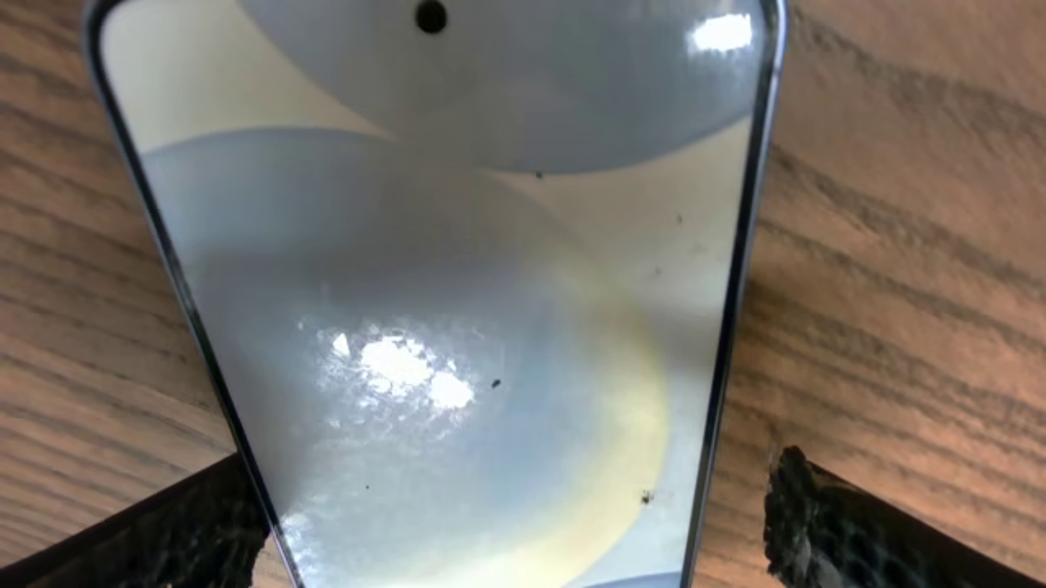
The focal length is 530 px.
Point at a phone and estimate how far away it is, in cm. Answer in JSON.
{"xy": [448, 177], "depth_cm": 6.7}
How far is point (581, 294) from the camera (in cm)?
7.4
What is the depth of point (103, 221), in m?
0.074
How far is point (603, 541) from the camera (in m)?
0.094
